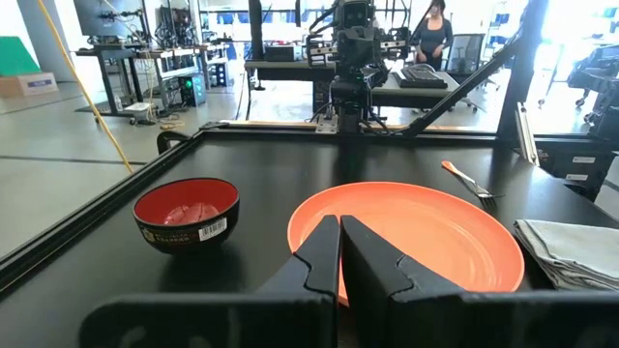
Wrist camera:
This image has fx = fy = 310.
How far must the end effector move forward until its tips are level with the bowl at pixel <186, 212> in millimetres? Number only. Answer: 252
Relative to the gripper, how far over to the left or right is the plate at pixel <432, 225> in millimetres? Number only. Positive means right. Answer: +145
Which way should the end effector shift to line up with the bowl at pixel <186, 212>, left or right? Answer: left
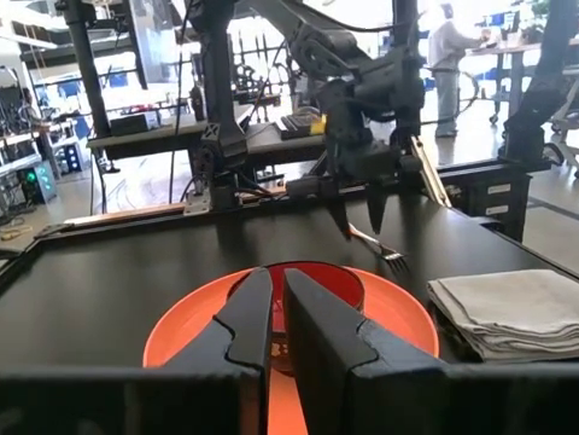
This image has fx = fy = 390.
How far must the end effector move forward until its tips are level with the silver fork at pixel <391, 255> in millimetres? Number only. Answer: 371
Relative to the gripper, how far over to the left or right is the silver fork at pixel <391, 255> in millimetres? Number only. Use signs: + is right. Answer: +184
